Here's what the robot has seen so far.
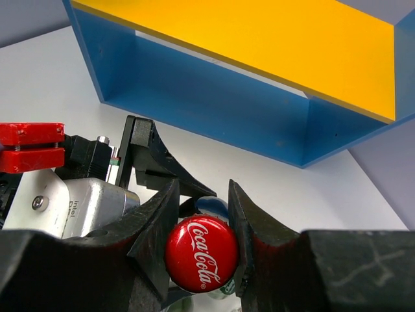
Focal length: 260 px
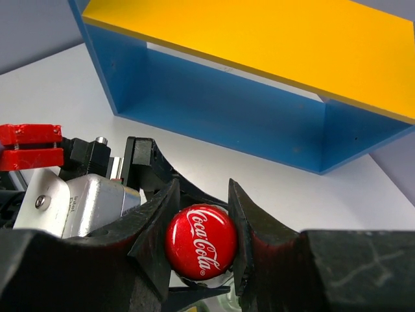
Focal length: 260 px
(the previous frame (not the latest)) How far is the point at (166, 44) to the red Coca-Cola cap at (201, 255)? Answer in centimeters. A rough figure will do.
66 centimeters.

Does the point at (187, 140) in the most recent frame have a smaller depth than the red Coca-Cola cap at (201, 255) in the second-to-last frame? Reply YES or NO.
NO.

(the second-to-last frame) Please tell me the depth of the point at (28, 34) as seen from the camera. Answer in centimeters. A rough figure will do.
58 centimeters.

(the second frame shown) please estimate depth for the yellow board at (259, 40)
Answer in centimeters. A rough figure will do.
36 centimeters.

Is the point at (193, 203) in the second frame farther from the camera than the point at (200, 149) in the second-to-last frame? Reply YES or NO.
NO.

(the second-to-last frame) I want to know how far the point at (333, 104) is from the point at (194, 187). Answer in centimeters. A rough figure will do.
48 centimeters.

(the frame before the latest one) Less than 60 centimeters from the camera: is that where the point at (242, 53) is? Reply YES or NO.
YES.

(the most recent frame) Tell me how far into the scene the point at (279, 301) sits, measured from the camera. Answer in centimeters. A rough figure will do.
4 centimeters.

